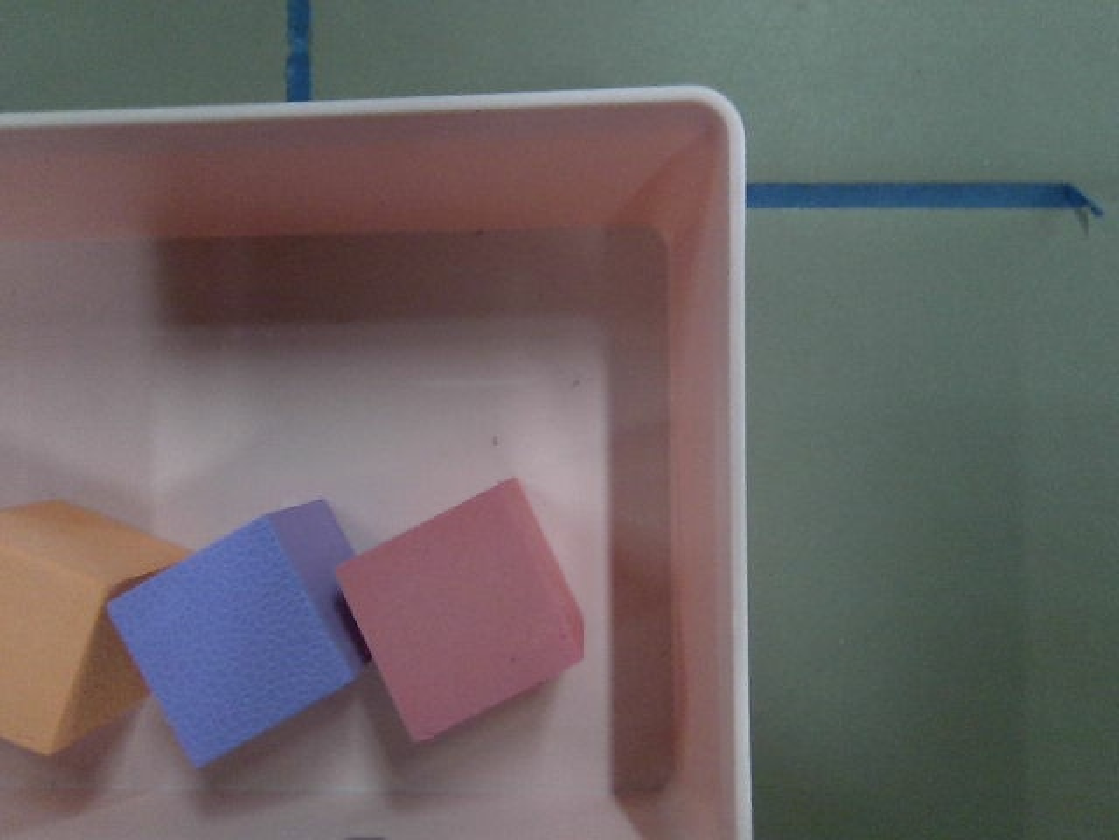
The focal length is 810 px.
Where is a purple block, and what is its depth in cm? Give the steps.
Location: (238, 637)
Edge pixels: (210, 547), (301, 708)
Size in pixels = sqrt((301 - 210)^2 + (708 - 547)^2) = 185 px
Real size: about 6.1 cm
Depth = focal length * real size / size in pixels = 810 * 6.1 / 185 = 26.7 cm
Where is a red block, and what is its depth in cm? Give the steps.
Location: (464, 608)
Edge pixels: (422, 524), (507, 697)
Size in pixels = sqrt((507 - 422)^2 + (697 - 524)^2) = 193 px
Real size: about 6.3 cm
Depth = focal length * real size / size in pixels = 810 * 6.3 / 193 = 26.4 cm
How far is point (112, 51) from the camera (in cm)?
33.7
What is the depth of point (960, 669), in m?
0.32
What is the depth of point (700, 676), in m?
0.27
